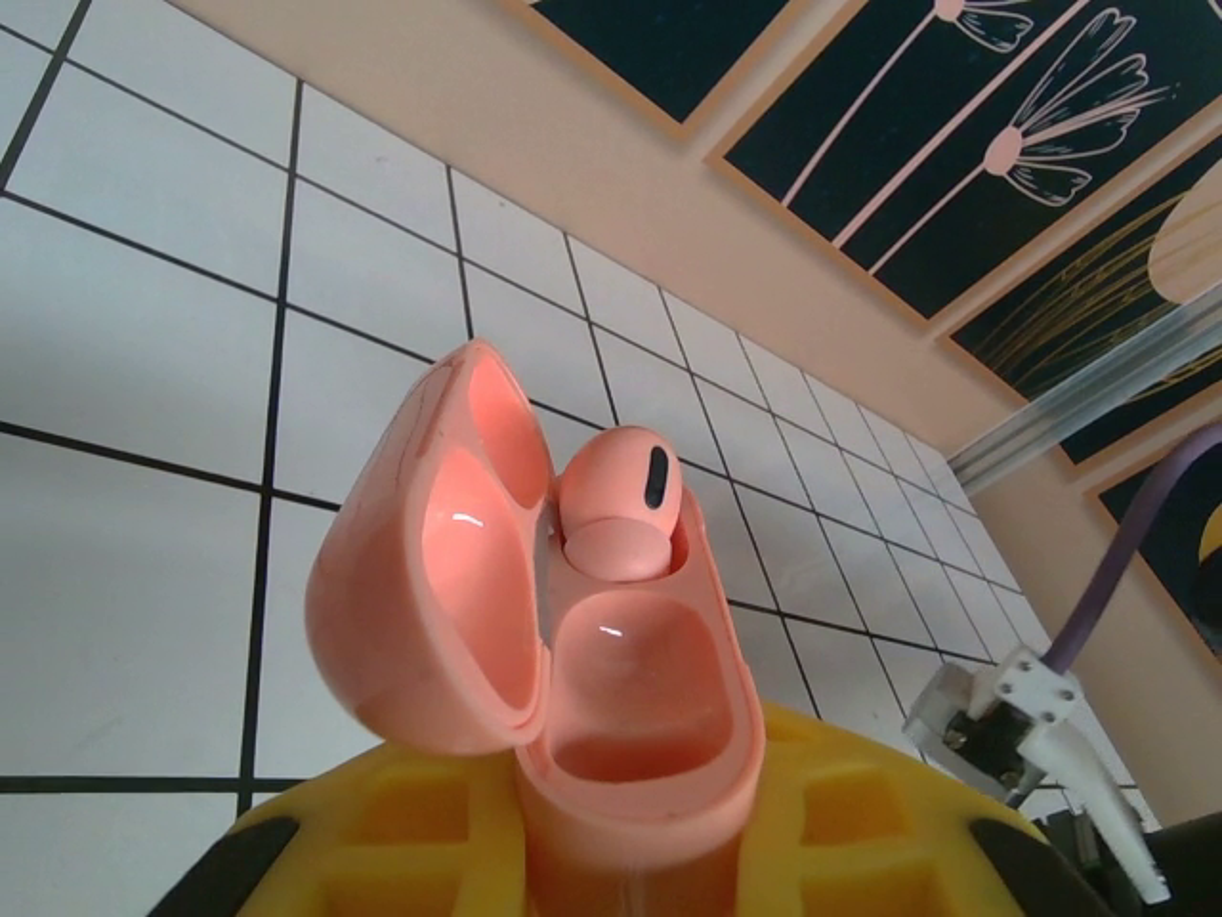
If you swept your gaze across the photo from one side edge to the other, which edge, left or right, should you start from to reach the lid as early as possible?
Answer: left
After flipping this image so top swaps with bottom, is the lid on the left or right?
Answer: left
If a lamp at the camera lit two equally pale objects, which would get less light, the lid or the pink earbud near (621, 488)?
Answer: the pink earbud
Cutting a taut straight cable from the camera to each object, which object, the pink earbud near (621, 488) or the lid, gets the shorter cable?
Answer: the lid
